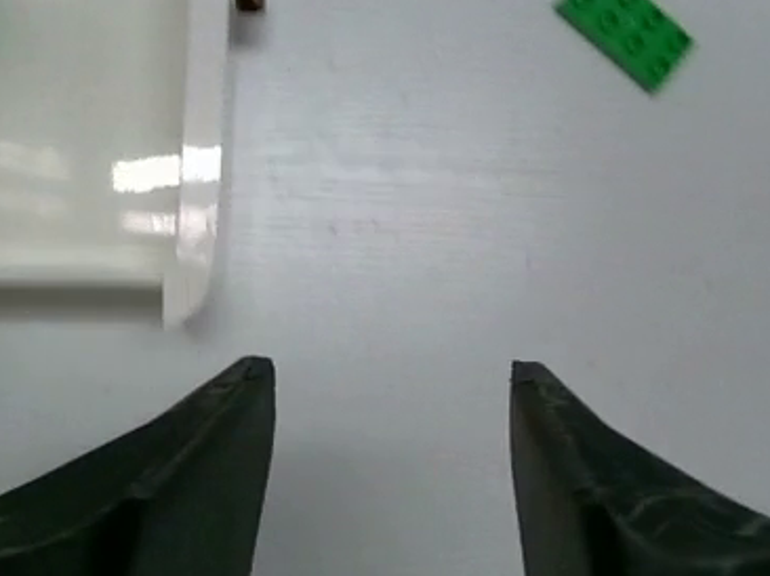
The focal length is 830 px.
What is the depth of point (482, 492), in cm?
37.3
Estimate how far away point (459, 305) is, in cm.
37.4
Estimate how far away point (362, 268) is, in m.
0.367
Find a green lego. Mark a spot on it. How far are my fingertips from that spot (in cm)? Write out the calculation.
Where the fingertips would meet: pixel (387, 378), depth ≈ 14.9 cm
Green lego: pixel (617, 19), depth ≈ 38.3 cm
Forward = object depth − fingertip depth = 38.3 − 14.9 = 23.4 cm
Right of the fingertips ≈ 9.8 cm
Down from the fingertips ≈ -14.0 cm
Distance = √(forward² + right² + down²) = √(23.4² + 9.8² + (-14.0)²) = 29.0 cm
